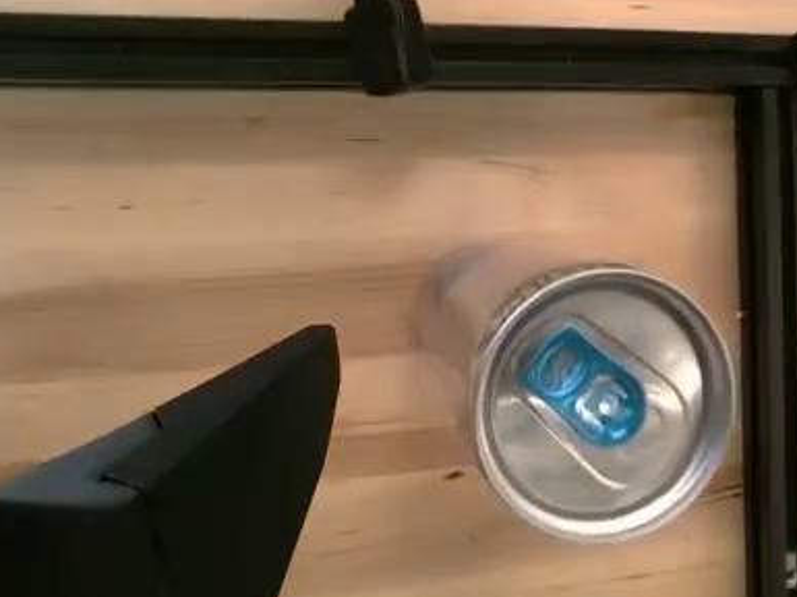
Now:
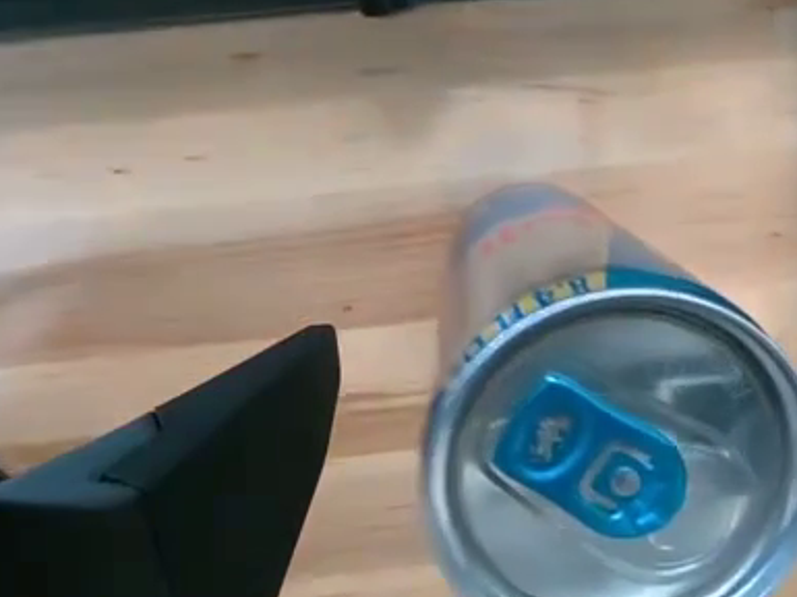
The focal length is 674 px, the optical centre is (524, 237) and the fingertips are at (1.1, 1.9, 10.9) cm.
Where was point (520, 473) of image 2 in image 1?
[540, 391]
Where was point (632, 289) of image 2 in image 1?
[620, 269]
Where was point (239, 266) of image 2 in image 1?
[226, 299]
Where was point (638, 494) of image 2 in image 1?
[614, 414]
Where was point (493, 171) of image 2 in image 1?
[455, 229]
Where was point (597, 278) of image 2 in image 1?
[596, 263]
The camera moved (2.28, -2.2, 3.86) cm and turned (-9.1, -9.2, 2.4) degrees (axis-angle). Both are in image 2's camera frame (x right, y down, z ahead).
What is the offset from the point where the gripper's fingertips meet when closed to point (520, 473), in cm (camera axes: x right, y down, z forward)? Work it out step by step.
Same point in image 1: (540, 391)
Lens distortion: small
Corrected for the turn = (540, 391) rotated by (9.1, 9.2, -2.4) degrees = (652, 280)
Parallax in y = 280 − 473 = -193 px
Pixels from centre = 280 − 237 = 43 px
Depth = (focal length × move down − pixels from centre × move ahead) ÷ parallax = (674 × (-2.2) − 43 × 3.86) ÷ (-193) = (-1482.8 − 165.98) ÷ (-193) = -1648.78 ÷ (-193) = 8.5 cm
Right of the camera = (x − centre x) × depth ÷ focal length = (520 − 524) × 8.5 ÷ 674 = -0.1 cm
Down from the camera = (y − centre y) × depth ÷ focal length = (473 − 237) × 8.5 ÷ 674 = 3.0 cm
From the fingertips = (right, down, depth) − fingertips = (-0.1, 3.0, 8.5) − (1.1, 1.9, 10.9) = (-1.2, 1.1, -2.4) cm
Would the fingertips close on that exact spot? maybe
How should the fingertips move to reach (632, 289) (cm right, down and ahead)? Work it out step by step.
Same point in image 1: (620, 269)
Lens distortion: small
Corrected for the turn = (620, 269) rotated by (9.1, 9.2, -2.4) degrees = (734, 154)
Parallax in y = 154 − 289 = -135 px
Pixels from centre = 154 − 237 = -83 px
Depth = (focal length × move down − pixels from centre × move ahead) ÷ parallax = (674 × (-2.2) − (-83) × 3.86) ÷ (-135) = (-1482.8 − (-320.38)) ÷ (-135) = -1162.42 ÷ (-135) = 8.6 cm
Right of the camera = (x − centre x) × depth ÷ focal length = (632 − 524) × 8.6 ÷ 674 = 1.4 cm
Down from the camera = (y − centre y) × depth ÷ focal length = (289 − 237) × 8.6 ÷ 674 = 0.7 cm
From the fingertips = (right, down, depth) − fingertips = (1.4, 0.7, 8.6) − (1.1, 1.9, 10.9) = (0.3, -1.2, -2.3) cm
Would the fingertips close on that exact spot? no
